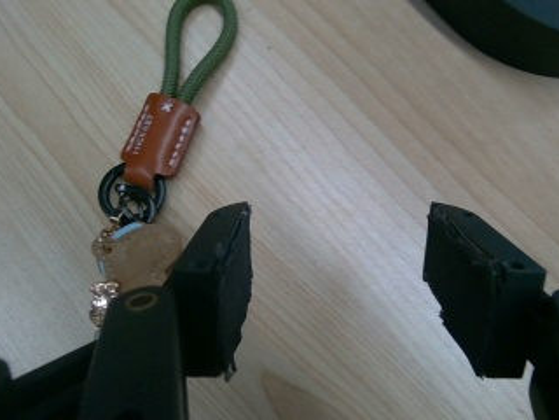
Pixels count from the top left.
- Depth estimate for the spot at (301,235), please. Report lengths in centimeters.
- I'd say 16.5 cm.
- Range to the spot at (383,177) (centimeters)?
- Estimated at 17.0 cm.
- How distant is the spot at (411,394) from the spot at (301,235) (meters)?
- Roughly 0.079 m.
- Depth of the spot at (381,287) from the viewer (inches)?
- Estimated at 6.3 in.
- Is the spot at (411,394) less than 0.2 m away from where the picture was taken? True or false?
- true
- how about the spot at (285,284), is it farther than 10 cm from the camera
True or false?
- true
